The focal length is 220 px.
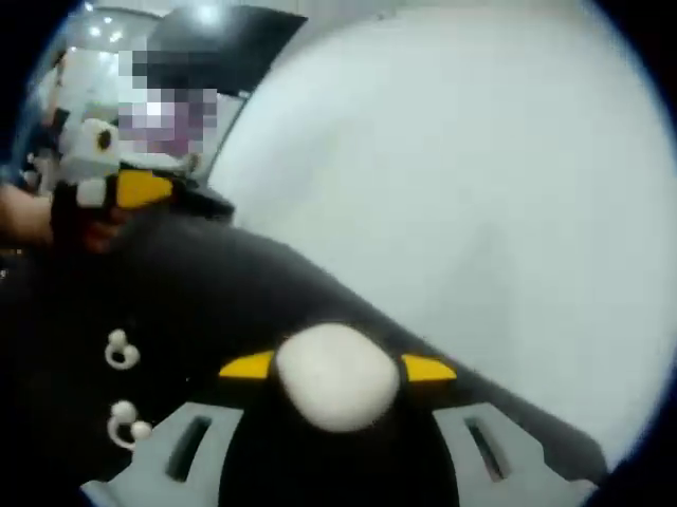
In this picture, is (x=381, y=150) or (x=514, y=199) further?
(x=381, y=150)

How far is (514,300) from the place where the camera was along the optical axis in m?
0.340

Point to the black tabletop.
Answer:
(212, 284)

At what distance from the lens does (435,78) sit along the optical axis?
0.525 metres

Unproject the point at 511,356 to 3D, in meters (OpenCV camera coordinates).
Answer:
(0.348, 0.206, 0.317)

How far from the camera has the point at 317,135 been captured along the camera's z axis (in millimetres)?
851

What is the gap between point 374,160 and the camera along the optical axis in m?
0.634

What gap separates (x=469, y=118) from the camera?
1.472 feet

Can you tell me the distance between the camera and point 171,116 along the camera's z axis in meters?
0.472

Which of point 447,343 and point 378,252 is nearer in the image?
point 447,343

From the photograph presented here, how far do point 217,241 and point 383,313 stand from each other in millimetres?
432

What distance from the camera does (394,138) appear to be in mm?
599

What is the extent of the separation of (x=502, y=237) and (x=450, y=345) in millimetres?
259

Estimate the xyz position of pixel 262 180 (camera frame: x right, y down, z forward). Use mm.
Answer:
(-403, -397, 1097)

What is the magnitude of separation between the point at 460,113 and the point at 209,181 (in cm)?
226.4

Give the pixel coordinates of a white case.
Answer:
(336, 376)

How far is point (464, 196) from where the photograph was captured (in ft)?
1.468

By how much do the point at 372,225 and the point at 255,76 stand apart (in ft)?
1.826

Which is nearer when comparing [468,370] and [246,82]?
[468,370]
